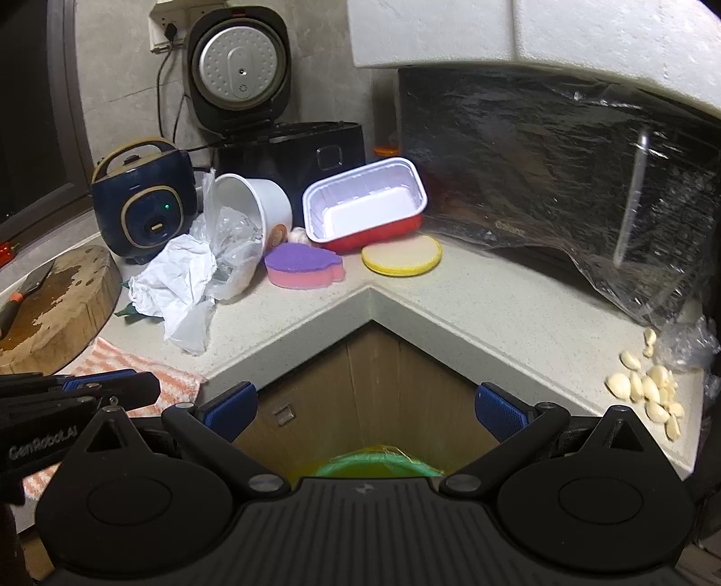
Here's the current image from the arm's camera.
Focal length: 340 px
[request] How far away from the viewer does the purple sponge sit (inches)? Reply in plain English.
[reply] The image puts the purple sponge at a depth of 16.7 inches.
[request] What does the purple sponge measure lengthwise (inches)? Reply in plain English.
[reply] The true length of the purple sponge, not its pixel size, is 4.1 inches.
